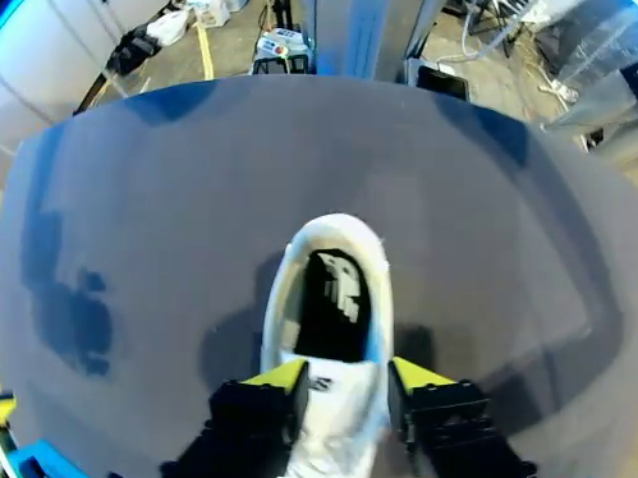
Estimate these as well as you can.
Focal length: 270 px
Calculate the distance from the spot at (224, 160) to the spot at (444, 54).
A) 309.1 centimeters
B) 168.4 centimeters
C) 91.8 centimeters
B)
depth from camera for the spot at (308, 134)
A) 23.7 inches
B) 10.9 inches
B)
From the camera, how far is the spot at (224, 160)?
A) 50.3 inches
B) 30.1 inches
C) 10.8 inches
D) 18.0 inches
C)
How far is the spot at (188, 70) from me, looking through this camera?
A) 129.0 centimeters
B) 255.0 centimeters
A)
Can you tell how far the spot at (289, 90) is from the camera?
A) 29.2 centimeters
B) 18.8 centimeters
A)
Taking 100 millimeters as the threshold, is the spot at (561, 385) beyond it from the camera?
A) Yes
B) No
A)
